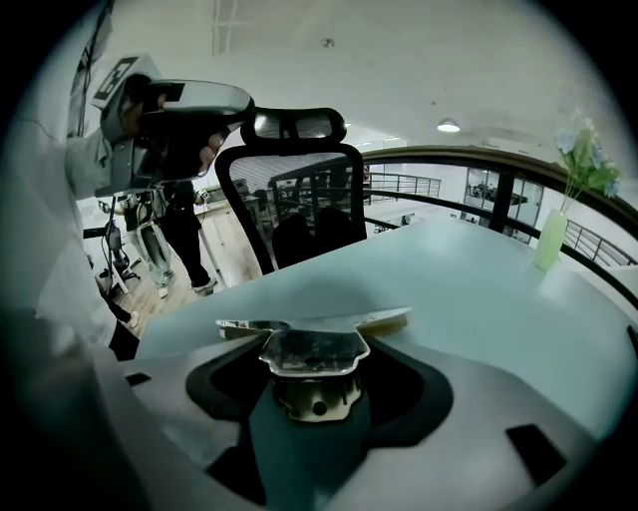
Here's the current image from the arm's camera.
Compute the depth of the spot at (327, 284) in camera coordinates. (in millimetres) I'd estimate 172 millimetres.
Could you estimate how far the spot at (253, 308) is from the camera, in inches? About 5.8 inches.
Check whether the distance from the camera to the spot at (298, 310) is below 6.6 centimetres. no
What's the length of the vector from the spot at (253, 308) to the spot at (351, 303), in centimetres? Roughly 10.1 centimetres in a straight line.
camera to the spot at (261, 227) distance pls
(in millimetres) The spot at (261, 227) sits about 434 millimetres away.
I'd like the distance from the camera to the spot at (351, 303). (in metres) The camera is 0.144 metres from the spot at (351, 303).
